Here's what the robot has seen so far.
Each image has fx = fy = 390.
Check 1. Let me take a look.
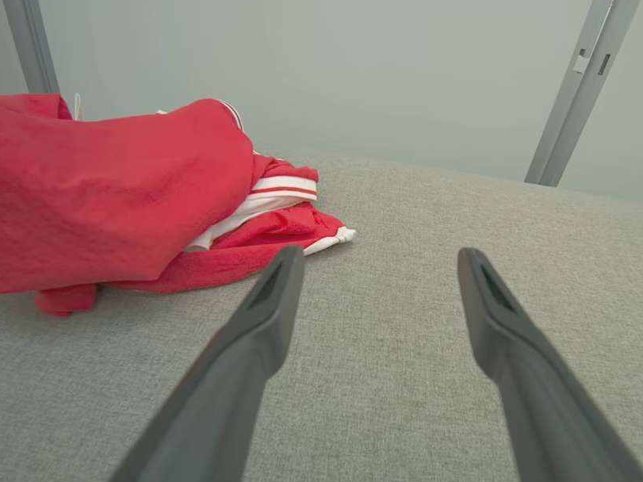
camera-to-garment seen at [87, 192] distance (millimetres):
197
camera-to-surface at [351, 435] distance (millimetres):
190
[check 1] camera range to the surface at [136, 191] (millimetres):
219
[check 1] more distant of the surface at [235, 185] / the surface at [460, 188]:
surface at [460, 188]
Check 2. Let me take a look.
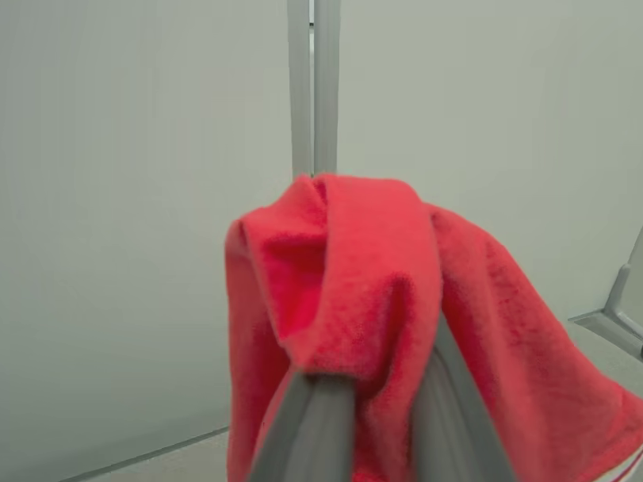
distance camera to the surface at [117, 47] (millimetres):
377
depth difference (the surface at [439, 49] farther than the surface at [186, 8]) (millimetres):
96
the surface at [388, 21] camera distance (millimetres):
441
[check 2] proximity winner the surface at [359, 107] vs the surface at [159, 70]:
surface at [159, 70]
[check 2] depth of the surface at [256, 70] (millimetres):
426
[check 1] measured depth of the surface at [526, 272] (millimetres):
289
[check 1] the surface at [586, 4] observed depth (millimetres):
567
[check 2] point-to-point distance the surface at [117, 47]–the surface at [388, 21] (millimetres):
285
